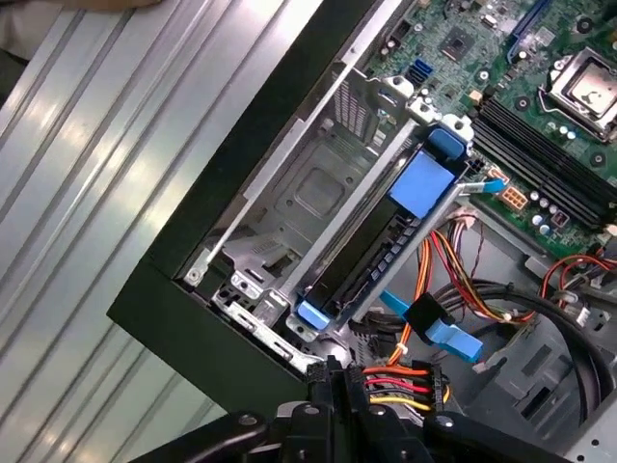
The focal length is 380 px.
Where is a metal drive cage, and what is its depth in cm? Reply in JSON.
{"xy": [318, 203], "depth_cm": 34.9}
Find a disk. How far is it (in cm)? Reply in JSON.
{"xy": [371, 256], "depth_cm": 19.5}
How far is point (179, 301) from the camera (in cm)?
18.4
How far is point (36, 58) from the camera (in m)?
0.37
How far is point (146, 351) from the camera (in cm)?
37.7
